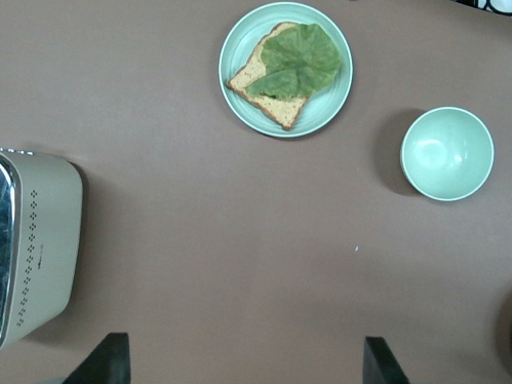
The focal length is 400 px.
Tell me the width of the green bowl @ 447,149 in the real world. Roughly is fine. 5 in
I'm about to grab the light blue plate @ 259,23. How wide is it? Roughly is fine. 8 in
